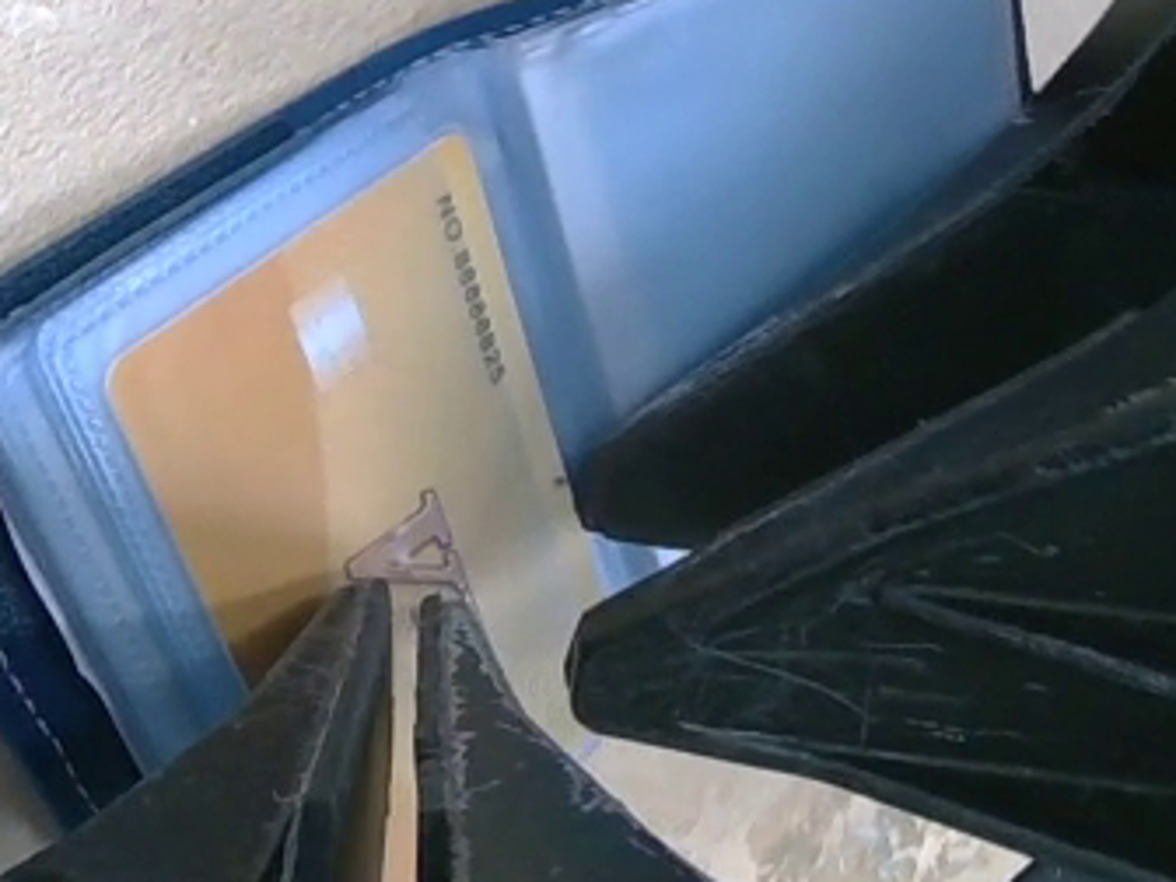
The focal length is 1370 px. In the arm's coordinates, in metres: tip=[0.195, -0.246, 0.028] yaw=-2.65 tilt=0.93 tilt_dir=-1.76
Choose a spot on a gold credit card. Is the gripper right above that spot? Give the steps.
Gold credit card: at (337, 421)
Where the gripper would land: (304, 586)
Error right in the image ≈ -0.001 m
Error up in the image ≈ 0.021 m
Image right, in the arm's axes = (cos(yaw), sin(yaw)) = (cos(-2.65), sin(-2.65)) = (-0.882, -0.472)
Image up, in the arm's axes = (-sin(yaw), cos(yaw)) = (0.472, -0.882)
Move = error right × image right + error up × image up = -0.001 × (-0.882, -0.472) + 0.021 × (0.472, -0.882) = (0.011, -0.018) m
Target = tip + move = (0.195, -0.246) + (0.011, -0.018) = (0.206, -0.264) m
Length of the move = √(0.011² + (-0.018)²) = 0.021 m
Lined up (within 0.02 m)? 0.021 ≥ 0.02, so no
